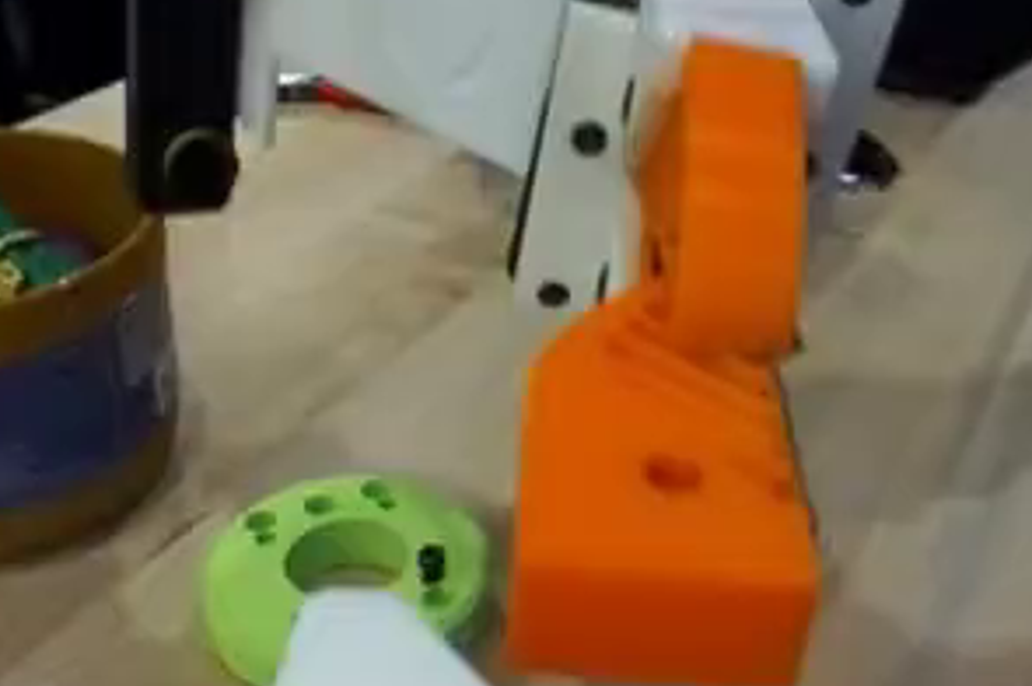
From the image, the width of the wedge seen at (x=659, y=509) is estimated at 3.8 cm.
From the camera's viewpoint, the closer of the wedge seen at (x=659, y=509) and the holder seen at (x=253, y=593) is the wedge.
